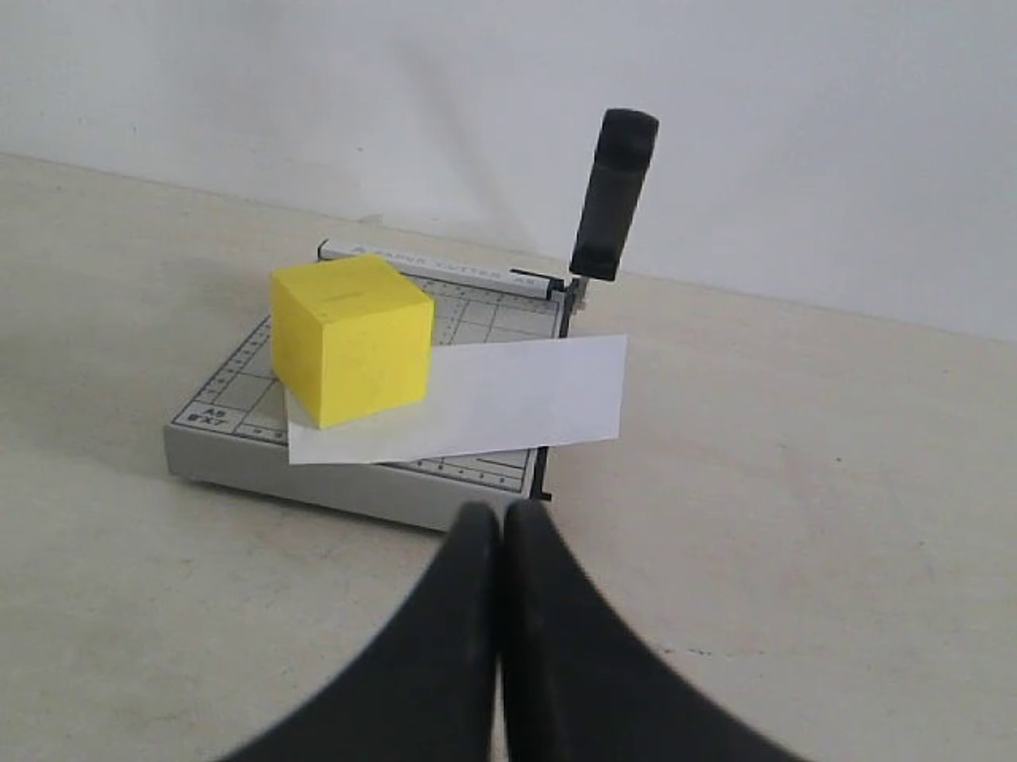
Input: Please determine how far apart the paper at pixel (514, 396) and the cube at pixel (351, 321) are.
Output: Just about 10.7 centimetres.
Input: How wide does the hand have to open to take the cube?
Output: 8.7 centimetres wide.
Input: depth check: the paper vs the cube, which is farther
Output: The farther one is the paper.
